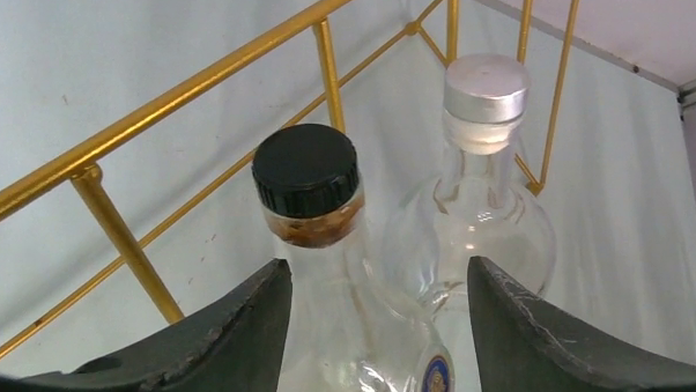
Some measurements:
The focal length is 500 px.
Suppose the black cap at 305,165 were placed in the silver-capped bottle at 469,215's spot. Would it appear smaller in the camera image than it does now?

yes

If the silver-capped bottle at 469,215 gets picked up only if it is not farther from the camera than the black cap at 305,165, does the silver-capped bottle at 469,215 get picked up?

no

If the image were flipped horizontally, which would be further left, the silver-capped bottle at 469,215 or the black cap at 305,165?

the silver-capped bottle

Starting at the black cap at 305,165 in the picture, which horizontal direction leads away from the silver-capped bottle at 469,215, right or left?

left

